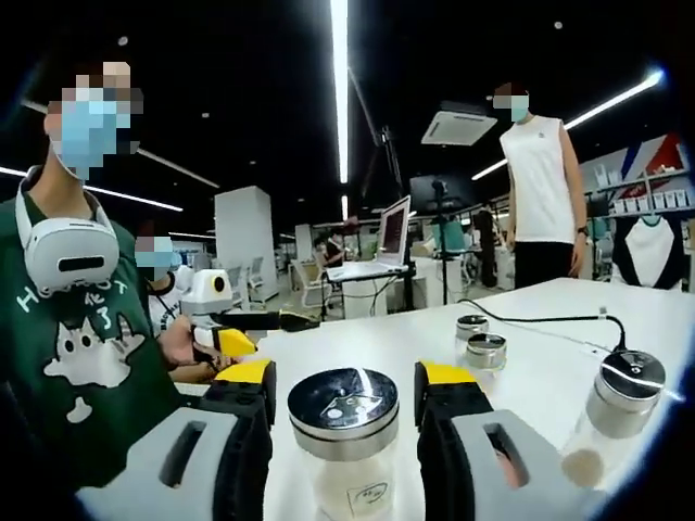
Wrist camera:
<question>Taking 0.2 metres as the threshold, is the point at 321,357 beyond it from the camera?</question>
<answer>Yes.</answer>
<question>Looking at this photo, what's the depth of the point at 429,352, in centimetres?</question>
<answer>36.9 centimetres.</answer>
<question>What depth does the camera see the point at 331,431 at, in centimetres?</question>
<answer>7.4 centimetres.</answer>
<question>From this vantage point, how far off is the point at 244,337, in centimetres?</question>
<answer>21.6 centimetres.</answer>
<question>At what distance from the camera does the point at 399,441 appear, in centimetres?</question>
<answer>17.1 centimetres.</answer>
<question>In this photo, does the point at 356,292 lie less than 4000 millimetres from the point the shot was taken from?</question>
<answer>Yes.</answer>
